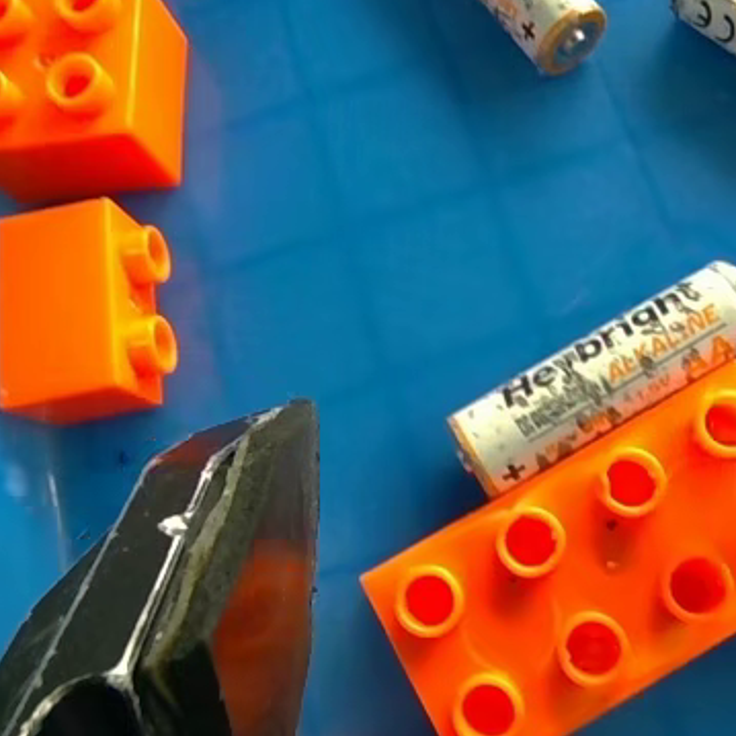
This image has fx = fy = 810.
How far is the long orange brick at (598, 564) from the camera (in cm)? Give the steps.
Physical size ≈ 3.0 cm
Edge pixels: (544, 472), (663, 675)
Apparent size = √((663 − 544)² + (675 − 472)²) = 235 px
Depth = focal length × physical size / apparent size = 810 × 3.0 / 235 = 10.3 cm
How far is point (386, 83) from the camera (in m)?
0.14
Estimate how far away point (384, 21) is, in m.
0.15
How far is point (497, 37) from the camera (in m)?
0.14
